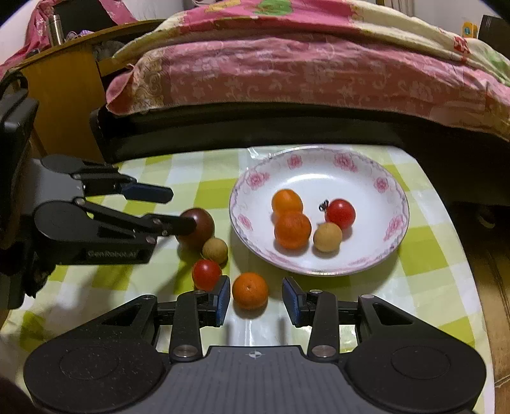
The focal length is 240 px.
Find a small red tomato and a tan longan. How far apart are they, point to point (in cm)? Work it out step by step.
Small red tomato: pixel (206, 274), depth ≈ 19.9 cm
Tan longan: pixel (327, 237), depth ≈ 20.2 cm
Offset across the image ≈ 11.1 cm
Depth offset = 20.2 − 19.9 = 0.3 cm
Straight-line distance = √(offset across the image² + depth offset²) = √(11.1² + 0.3²) = 11.1 cm
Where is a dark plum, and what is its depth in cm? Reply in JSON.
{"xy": [199, 228], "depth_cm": 22.3}
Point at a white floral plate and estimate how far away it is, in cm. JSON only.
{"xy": [367, 162], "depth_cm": 25.5}
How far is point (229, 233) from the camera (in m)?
0.255
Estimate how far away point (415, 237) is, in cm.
21.1
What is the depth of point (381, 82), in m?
0.259
